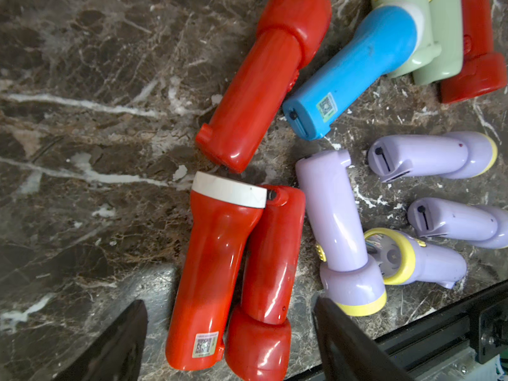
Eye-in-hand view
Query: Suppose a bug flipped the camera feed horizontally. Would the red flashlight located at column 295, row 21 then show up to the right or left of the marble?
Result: left
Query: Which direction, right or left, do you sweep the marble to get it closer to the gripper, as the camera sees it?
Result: right
